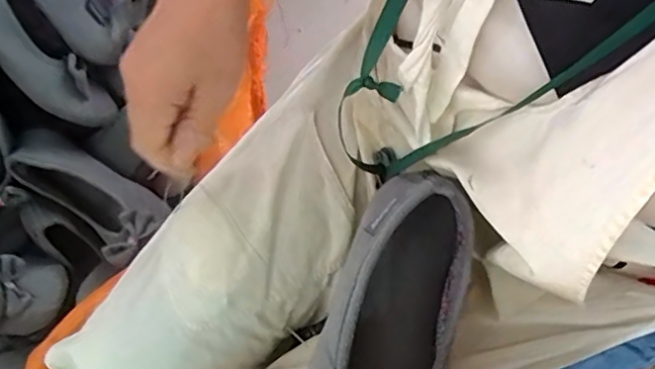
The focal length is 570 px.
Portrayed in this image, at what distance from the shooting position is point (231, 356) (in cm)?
42.5

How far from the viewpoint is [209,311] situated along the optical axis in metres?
0.41

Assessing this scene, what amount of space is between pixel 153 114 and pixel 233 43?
0.221ft

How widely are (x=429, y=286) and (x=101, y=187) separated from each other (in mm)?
470

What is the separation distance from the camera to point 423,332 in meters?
0.36

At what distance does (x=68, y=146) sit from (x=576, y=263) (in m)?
0.62

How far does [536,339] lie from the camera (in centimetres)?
38.0

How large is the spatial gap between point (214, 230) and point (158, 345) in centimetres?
9.4

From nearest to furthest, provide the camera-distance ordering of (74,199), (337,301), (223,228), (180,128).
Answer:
1. (337,301)
2. (180,128)
3. (223,228)
4. (74,199)

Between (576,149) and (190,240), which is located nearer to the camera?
(576,149)

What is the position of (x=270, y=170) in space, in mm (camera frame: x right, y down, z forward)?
(-44, -9, 440)

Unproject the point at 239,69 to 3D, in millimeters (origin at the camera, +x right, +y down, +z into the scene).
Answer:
(-57, -72, 376)

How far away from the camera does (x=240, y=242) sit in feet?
1.37

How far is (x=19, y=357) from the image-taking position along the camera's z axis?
0.71 meters

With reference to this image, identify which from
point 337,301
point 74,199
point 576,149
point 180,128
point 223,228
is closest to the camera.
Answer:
point 576,149

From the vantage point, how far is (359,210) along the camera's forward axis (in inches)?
17.30

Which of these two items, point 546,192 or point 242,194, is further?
point 242,194

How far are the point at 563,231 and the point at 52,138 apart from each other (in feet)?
2.09

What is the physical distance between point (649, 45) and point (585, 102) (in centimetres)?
3.4

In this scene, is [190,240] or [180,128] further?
[190,240]

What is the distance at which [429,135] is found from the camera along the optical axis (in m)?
0.34

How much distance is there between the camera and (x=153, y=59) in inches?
13.50

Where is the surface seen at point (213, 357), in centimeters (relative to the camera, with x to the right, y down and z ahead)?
(-8.6, 13.1, 41.3)
